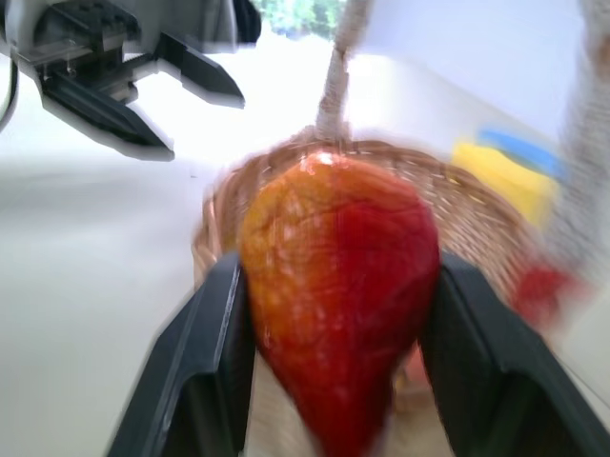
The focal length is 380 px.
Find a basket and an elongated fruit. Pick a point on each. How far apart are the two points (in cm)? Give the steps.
Basket: at (481, 228), depth: about 24.7 cm
Elongated fruit: at (339, 240), depth: about 7.0 cm
Offset across the image: about 11.3 cm
Depth offset = 24.7 - 7.0 = 17.7 cm
Total distance = sqrt(offset across the image^2 + depth offset^2) = sqrt(11.3^2 + 17.7^2) = 21.0 cm
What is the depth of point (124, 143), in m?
0.187
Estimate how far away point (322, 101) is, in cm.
23.2
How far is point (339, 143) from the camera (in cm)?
25.6
